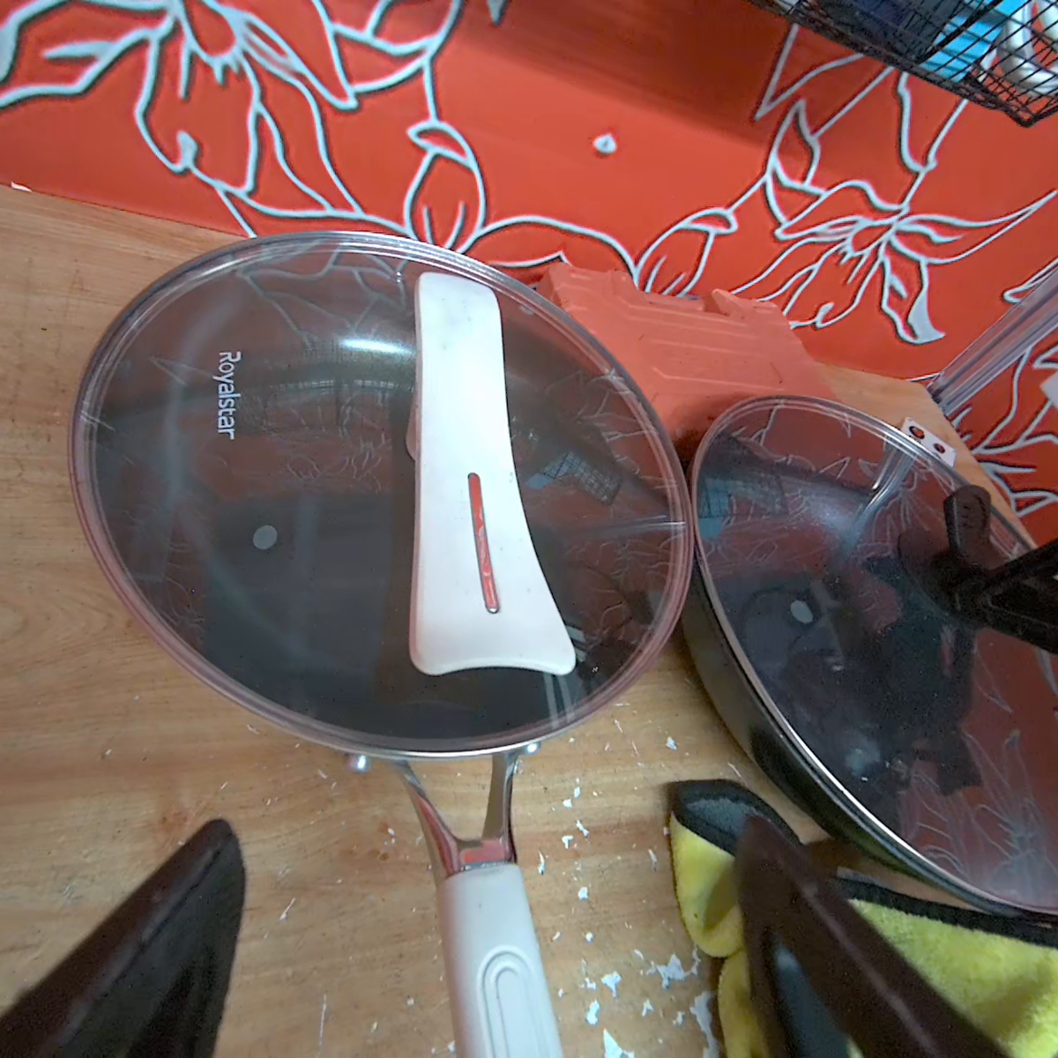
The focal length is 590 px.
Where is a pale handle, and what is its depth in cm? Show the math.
Position in the image: (494, 964)
Opposite edges: (446, 973), (541, 958)
Span in the image = √((541 − 446)² + (973 − 958)²) = 96 px
Actual span ≈ 3.0 cm
Distance = focal length × actual span / span in the image = 590 × 3.0 / 96 = 18.4 cm
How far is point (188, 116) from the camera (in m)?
0.445
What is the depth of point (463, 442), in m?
0.237
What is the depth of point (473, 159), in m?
0.495
